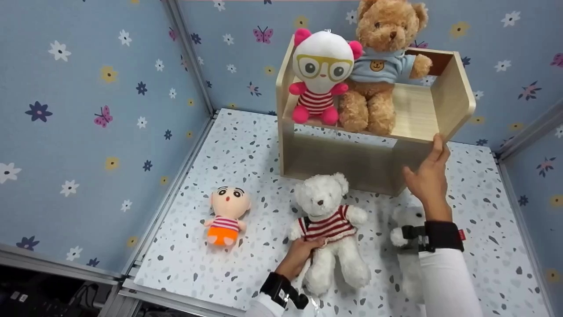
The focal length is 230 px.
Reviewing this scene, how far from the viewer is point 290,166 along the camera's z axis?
0.846 meters

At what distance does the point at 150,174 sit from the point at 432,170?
31.84 inches

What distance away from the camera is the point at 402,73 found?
53.6cm

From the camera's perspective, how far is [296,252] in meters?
0.608

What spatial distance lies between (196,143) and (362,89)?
0.696 m

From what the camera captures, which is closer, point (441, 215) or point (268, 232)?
point (441, 215)

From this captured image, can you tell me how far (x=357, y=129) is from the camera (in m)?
0.527

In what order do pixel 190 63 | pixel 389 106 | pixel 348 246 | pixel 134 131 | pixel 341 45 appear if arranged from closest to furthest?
pixel 341 45, pixel 389 106, pixel 348 246, pixel 134 131, pixel 190 63

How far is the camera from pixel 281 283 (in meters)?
0.554

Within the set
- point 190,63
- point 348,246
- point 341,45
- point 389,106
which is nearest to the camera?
point 341,45

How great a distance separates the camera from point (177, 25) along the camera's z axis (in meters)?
0.730

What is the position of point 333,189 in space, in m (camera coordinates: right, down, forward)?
(0.125, 0.075, 0.634)

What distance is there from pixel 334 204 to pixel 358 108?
0.261 m

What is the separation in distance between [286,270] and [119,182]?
51.5 centimetres

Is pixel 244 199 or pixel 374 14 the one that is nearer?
pixel 374 14

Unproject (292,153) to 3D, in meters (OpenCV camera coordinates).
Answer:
(0.016, -0.031, 0.876)

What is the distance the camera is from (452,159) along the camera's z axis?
870 millimetres

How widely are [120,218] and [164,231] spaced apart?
125 mm

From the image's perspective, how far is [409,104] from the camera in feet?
1.988

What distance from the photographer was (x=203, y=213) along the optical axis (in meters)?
0.752

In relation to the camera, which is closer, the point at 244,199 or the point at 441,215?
the point at 441,215

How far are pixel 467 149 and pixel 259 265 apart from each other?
0.884m

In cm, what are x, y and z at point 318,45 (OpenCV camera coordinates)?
(6.0, -22.8, 45.3)
